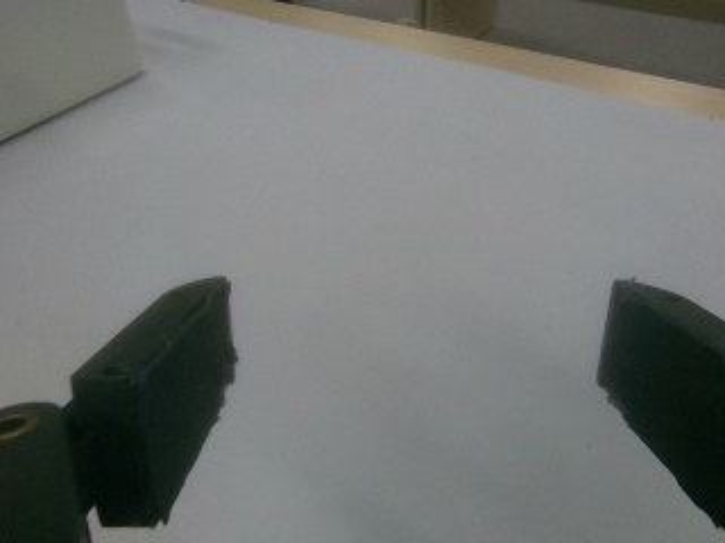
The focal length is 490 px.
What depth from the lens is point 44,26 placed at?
0.348 m

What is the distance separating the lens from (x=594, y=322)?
223 millimetres

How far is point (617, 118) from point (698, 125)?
5.3 centimetres

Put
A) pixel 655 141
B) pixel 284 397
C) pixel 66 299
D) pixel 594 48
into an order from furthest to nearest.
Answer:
1. pixel 594 48
2. pixel 655 141
3. pixel 66 299
4. pixel 284 397

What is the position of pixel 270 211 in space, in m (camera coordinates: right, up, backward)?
(-0.054, 0.035, -0.289)

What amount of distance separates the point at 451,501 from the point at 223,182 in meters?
0.228

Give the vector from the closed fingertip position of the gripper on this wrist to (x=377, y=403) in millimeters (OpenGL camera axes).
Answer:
(-5, -46, -90)

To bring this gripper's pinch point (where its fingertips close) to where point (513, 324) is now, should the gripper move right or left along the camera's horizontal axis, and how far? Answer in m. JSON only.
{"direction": "right", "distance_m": 0.059}

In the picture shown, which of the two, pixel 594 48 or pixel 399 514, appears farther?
pixel 594 48

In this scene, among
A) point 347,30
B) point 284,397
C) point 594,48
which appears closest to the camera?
point 284,397

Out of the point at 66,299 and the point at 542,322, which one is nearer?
the point at 542,322

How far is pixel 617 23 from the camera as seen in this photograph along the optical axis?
2.156 meters

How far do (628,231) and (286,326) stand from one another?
18.8 cm

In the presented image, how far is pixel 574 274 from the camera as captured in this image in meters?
0.243

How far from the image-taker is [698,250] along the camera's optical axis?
0.251m

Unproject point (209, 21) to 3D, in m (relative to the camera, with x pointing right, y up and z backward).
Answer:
(-0.158, 0.259, -0.509)

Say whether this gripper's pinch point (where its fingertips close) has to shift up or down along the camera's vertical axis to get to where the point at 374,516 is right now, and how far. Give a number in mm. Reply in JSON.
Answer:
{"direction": "down", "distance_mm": 78}

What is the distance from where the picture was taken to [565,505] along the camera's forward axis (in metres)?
0.171

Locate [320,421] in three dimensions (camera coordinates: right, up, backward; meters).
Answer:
(-0.017, -0.061, -0.197)

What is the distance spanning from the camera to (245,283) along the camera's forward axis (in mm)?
250

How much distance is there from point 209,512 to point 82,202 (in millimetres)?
218

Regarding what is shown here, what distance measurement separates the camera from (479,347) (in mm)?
217

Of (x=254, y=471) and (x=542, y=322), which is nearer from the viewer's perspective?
(x=254, y=471)

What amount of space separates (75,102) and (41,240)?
6.38 inches

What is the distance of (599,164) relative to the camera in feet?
0.997

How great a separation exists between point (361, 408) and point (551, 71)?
0.376 metres

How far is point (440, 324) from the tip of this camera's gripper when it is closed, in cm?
11.9
